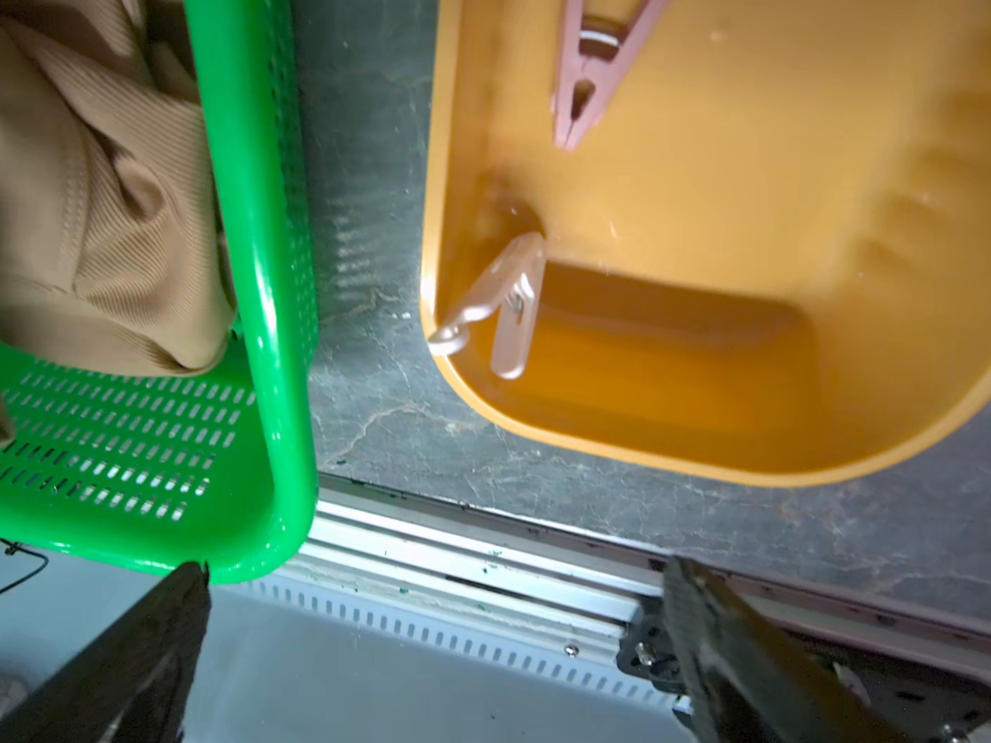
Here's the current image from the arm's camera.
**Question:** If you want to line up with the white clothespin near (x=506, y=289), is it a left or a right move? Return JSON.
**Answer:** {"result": "right"}

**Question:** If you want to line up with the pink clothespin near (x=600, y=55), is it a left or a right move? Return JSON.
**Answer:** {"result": "right"}

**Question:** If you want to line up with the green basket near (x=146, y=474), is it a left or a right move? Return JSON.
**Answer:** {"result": "left"}

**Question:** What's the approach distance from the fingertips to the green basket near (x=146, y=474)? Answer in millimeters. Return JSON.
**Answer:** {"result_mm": 104}

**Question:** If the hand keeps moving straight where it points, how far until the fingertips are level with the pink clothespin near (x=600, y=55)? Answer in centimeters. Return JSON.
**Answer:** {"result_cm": 11.6}

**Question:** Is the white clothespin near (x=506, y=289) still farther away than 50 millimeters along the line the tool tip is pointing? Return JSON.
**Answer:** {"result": true}

